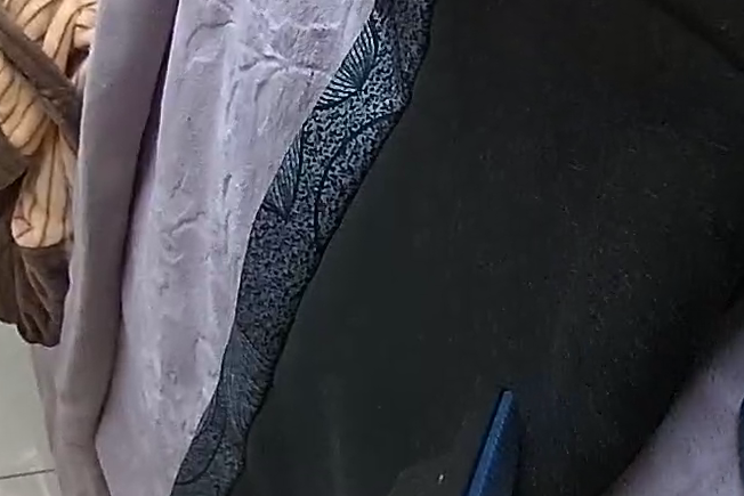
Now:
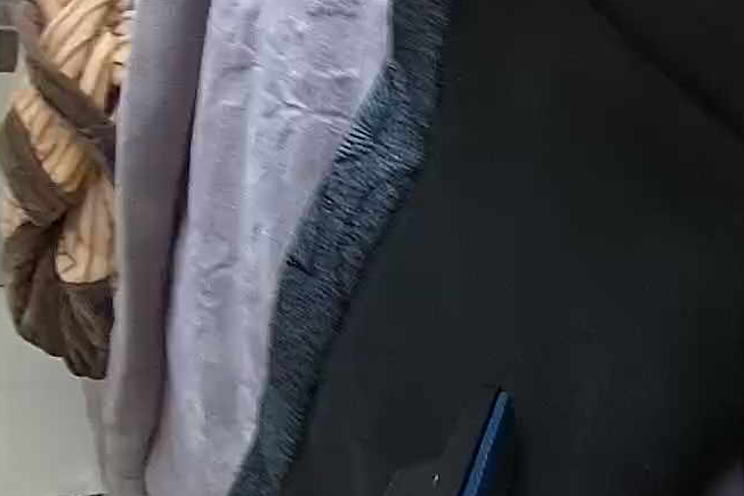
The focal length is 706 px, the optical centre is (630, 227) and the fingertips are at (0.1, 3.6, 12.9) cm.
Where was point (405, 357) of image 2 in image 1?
[390, 288]
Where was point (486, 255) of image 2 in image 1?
[474, 186]
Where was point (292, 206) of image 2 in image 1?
[266, 157]
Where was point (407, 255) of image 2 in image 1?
[386, 195]
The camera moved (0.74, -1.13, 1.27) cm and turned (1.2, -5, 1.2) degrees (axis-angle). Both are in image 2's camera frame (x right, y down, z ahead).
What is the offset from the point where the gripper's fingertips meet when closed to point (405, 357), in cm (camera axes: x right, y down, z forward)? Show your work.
Match in image 1: (390, 288)
Lens distortion: too large to triangulate
Estimated depth ≈ 15.3 cm
Right of the camera ≈ -5.1 cm
Down from the camera ≈ 3.0 cm
Offset = (right, down, depth) − fingertips = (-5.1, 3.0, 15.3) − (0.1, 3.6, 12.9) = (-5.2, -0.6, 2.4) cm
Would closing now pinch that exact spot? no
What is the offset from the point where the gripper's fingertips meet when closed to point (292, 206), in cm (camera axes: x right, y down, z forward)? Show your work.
Match in image 1: (266, 157)
Lens distortion: too large to triangulate
Estimated depth ≈ 23.3 cm
Right of the camera ≈ -12.2 cm
Down from the camera ≈ -0.8 cm
Offset = (right, down, depth) − fingertips = (-12.2, -0.8, 23.3) − (0.1, 3.6, 12.9) = (-12.3, -4.4, 10.4) cm
Would closing now pinch that exact spot? no
